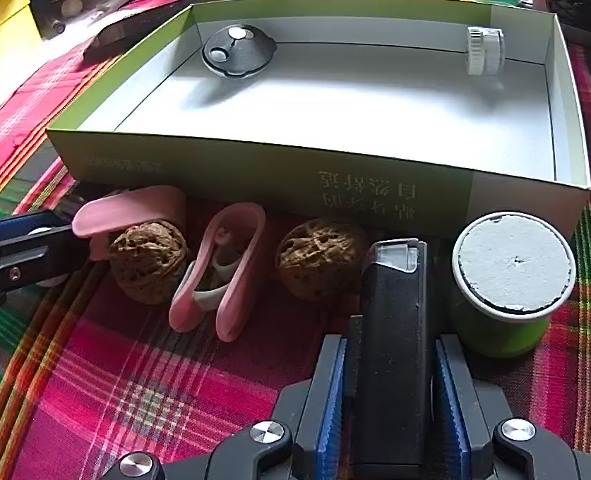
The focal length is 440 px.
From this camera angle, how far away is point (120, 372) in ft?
0.467

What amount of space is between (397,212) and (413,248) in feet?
0.084

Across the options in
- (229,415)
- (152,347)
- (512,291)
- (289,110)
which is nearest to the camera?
(512,291)

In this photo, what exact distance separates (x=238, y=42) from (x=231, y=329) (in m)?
0.182

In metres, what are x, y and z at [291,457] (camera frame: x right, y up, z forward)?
(-0.002, -0.042, 0.078)

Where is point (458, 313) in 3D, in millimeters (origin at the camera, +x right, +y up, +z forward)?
(48, -22, 121)

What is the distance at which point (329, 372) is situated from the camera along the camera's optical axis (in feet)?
0.329

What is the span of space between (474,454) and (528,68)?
0.720 feet

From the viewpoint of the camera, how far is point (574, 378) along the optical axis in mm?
107

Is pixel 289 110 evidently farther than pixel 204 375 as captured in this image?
Yes

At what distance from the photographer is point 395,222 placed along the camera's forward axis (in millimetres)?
145

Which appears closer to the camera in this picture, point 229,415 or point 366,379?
point 366,379

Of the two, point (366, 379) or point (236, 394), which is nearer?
point (366, 379)

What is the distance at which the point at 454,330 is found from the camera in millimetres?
126

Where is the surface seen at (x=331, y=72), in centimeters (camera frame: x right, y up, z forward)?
(1.8, 9.5, 23.4)

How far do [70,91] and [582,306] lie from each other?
0.374 metres

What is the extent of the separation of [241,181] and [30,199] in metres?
0.154

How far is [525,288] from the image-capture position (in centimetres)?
9.7

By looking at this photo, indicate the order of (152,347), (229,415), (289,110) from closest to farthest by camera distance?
(229,415), (152,347), (289,110)

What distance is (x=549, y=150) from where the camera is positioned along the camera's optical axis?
16.5 centimetres

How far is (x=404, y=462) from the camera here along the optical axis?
88mm

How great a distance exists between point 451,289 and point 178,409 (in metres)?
0.097

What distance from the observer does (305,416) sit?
86 mm
